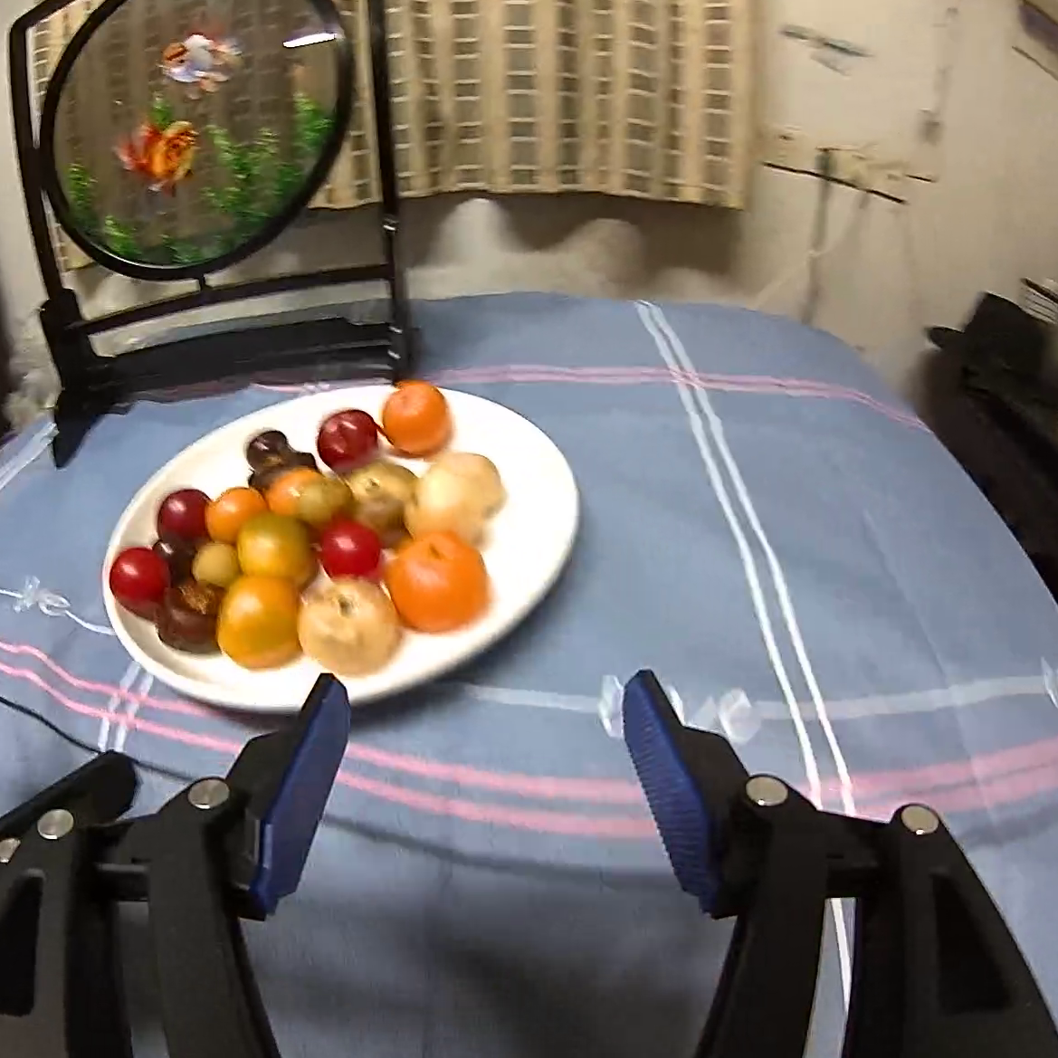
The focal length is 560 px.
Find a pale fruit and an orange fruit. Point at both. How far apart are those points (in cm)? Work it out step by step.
Pale fruit: at (349, 626), depth: about 20.9 cm
Orange fruit: at (438, 581), depth: about 22.4 cm
Gap across the image: about 3.8 cm
Depth gap = 22.4 - 20.9 = 1.5 cm
Distance = sqrt(gap across the image^2 + depth gap^2) = sqrt(3.8^2 + 1.5^2) = 4.1 cm
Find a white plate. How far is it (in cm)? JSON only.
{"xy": [538, 495], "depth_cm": 29.2}
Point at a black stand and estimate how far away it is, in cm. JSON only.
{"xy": [198, 124], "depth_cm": 29.5}
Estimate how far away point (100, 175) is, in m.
0.304
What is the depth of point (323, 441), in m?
0.321
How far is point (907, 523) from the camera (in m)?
0.267
